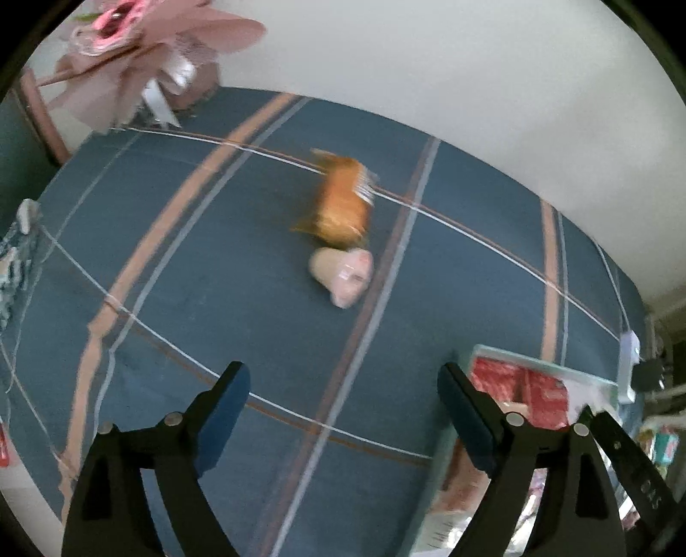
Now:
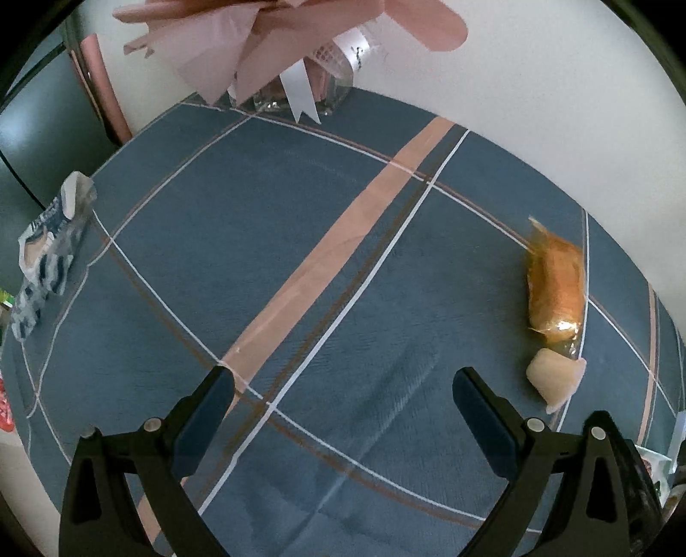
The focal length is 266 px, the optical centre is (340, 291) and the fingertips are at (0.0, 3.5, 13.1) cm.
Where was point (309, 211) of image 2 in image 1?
[161, 190]
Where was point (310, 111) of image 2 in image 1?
[171, 120]
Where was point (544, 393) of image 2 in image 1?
[323, 283]
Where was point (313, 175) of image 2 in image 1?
[168, 166]
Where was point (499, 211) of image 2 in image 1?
[309, 153]
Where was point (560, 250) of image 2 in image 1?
[345, 167]
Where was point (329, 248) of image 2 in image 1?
[169, 211]
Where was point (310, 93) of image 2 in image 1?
[168, 108]
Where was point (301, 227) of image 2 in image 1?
[154, 202]
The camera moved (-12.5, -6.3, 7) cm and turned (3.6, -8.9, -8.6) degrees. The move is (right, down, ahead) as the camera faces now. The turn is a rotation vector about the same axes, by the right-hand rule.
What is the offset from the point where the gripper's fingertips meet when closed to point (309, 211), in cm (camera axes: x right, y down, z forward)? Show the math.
In image 1: (161, 190)
Lens distortion: too large to triangulate
Estimated depth ≈ 20.7 cm
Right of the camera ≈ -2.5 cm
Down from the camera ≈ -6.5 cm
From the fingertips = (right, down, depth) − fingertips = (-2.5, -6.5, 20.7) − (0.0, 3.5, 13.1) = (-2.5, -10.0, 7.6) cm
Between the fingers? no
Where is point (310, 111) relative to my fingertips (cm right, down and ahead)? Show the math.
In image 1: (171, 120)
Lens distortion: too large to triangulate
Estimated depth ≈ 22.8 cm
Right of the camera ≈ -3.1 cm
Down from the camera ≈ -18.8 cm
From the fingertips = (right, down, depth) − fingertips = (-3.1, -18.8, 22.8) − (0.0, 3.5, 13.1) = (-3.1, -22.3, 9.7) cm
Between the fingers? no
